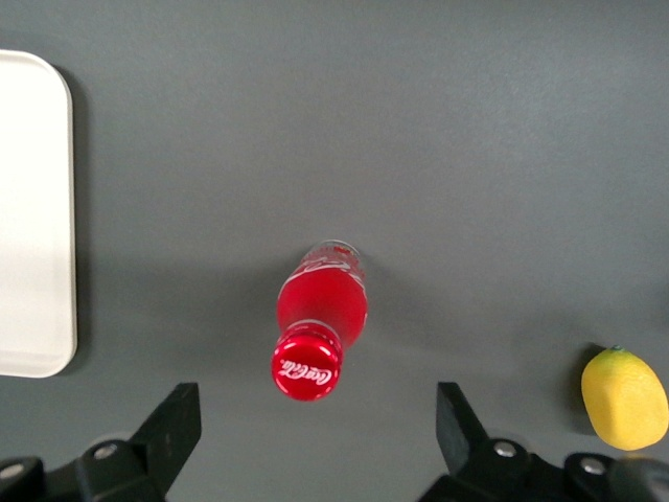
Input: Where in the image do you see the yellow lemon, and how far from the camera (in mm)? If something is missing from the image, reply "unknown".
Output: (624, 398), 304 mm
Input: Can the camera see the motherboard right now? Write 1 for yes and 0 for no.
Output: 0
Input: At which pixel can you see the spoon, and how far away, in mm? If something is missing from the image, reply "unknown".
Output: unknown
